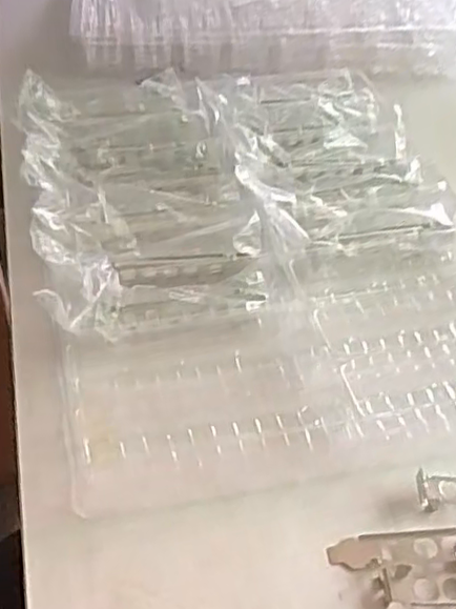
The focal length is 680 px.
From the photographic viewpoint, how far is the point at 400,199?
0.566 meters

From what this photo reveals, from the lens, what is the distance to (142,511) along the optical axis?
382 millimetres

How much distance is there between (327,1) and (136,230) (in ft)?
1.260

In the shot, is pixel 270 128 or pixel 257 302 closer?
pixel 257 302

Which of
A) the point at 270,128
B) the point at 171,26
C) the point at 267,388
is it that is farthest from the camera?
the point at 171,26

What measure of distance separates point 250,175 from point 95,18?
0.385 metres

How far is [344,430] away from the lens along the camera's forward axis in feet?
1.414

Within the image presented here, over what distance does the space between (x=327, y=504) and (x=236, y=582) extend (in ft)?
0.244

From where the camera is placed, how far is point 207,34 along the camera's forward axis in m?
0.741

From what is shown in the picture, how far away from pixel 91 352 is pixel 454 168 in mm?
498

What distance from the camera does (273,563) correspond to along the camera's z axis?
1.193 ft

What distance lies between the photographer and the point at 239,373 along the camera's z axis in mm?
450

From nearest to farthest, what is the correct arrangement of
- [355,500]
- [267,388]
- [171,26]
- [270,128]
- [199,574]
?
[199,574]
[355,500]
[267,388]
[270,128]
[171,26]

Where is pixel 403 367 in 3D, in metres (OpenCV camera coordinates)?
(0.121, 0.045, 0.472)

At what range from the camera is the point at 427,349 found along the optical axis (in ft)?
1.589

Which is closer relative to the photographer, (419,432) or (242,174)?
(419,432)

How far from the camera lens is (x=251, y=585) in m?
0.353

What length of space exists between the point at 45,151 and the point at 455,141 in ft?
1.485

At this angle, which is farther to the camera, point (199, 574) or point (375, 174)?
point (375, 174)

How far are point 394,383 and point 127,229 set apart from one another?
0.231 m

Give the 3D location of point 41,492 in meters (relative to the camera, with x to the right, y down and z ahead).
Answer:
(-0.110, 0.112, 0.386)

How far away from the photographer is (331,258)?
535 millimetres

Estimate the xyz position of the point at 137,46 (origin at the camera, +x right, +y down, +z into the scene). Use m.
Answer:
(-0.092, -0.253, 0.701)
